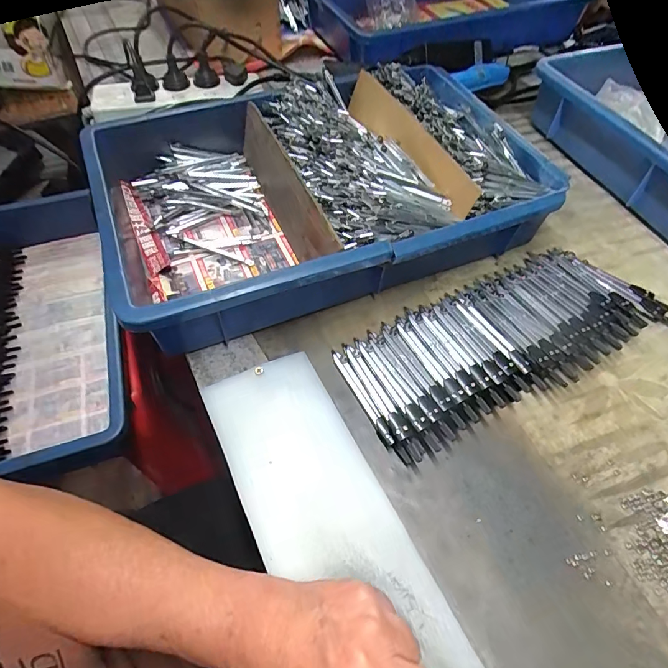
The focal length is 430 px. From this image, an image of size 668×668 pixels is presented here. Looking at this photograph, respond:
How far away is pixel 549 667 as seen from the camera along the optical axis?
0.26 meters

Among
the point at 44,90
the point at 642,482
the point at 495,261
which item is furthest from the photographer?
the point at 44,90

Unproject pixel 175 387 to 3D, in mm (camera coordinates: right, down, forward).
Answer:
(-266, 89, 713)

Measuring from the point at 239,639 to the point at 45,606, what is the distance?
4.10 inches

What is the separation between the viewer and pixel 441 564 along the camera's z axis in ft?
0.96

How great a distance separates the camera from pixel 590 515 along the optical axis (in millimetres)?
308

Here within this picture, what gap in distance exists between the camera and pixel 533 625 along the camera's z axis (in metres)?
0.27

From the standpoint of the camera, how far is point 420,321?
390 mm

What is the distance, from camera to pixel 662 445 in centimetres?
33.9

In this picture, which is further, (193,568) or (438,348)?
(438,348)

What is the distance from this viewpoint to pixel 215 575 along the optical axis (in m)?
0.24

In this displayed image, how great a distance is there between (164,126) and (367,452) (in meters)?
0.41

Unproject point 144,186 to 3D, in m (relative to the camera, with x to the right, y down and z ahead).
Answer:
(-0.209, -0.163, 0.471)

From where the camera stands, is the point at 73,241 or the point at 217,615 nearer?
the point at 217,615

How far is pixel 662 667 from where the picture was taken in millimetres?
259

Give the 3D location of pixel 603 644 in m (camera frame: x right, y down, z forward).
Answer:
(0.168, 0.193, 0.265)

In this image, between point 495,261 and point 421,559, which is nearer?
point 421,559

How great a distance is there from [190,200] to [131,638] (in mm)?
386

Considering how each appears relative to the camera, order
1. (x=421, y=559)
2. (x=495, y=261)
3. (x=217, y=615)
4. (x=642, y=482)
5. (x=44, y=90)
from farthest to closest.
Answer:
1. (x=44, y=90)
2. (x=495, y=261)
3. (x=642, y=482)
4. (x=421, y=559)
5. (x=217, y=615)

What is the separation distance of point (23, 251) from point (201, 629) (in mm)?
630

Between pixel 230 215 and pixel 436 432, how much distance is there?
0.32 metres

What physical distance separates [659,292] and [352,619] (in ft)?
1.38

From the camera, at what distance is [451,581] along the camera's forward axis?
0.28m
